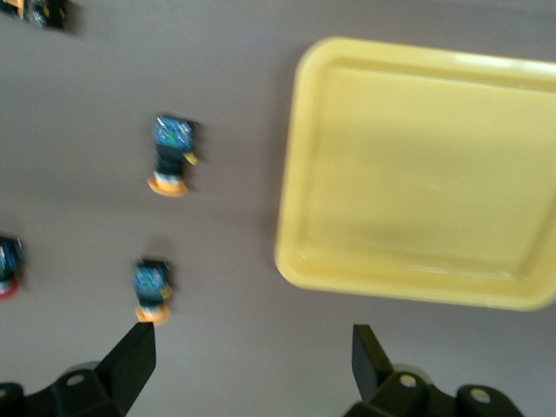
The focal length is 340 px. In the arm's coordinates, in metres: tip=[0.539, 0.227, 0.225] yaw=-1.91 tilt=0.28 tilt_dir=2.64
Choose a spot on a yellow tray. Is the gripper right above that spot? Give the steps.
Yellow tray: pixel (420, 190)
Where the gripper would land: (277, 185)
Gap right in the image ≈ 0.157 m
Gap up in the image ≈ -0.005 m
Image right, in the arm's axes = (cos(yaw), sin(yaw)) = (cos(-1.91), sin(-1.91)) = (-0.333, -0.943)
Image up, in the arm's axes = (-sin(yaw), cos(yaw)) = (0.943, -0.333)
Move = gap right × image right + gap up × image up = 0.157 × (-0.333, -0.943) + (-0.005) × (0.943, -0.333) = (-0.057, -0.146) m
Goal = tip + move = (0.539, 0.227) + (-0.057, -0.146) = (0.482, 0.081) m
Length of the move = √((-0.057)² + (-0.146)²) = 0.157 m
Lined up (within 0.02 m)? 0.157 ≥ 0.02, so no
